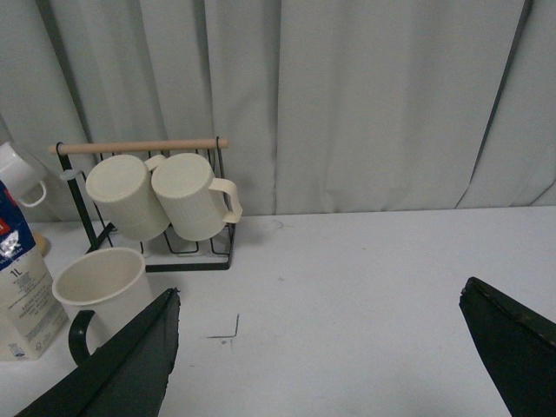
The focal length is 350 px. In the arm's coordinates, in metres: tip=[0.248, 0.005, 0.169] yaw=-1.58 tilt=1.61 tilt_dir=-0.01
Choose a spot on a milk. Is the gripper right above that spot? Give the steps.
Milk: pixel (20, 277)
Going straight down, the gripper lands: below the picture
Error right in the picture ≈ -0.282 m
Error up in the picture ≈ 0.205 m
Picture right, in the arm's axes = (cos(yaw), sin(yaw)) = (cos(-1.58), sin(-1.58)) = (-0.009, -1.000)
Picture up, in the arm's axes = (-sin(yaw), cos(yaw)) = (1.000, -0.009)
Move = error right * picture right + error up * picture up = -0.282 * (-0.009, -1.000) + 0.205 * (1.000, -0.009) = (0.208, 0.280) m
Goal = tip + move = (0.248, 0.005) + (0.208, 0.280) = (0.456, 0.285) m
Distance to move = sqrt(0.208^2 + 0.280^2) = 0.349 m
Lined up (within 0.02 m)? 0.349 >= 0.02, so no
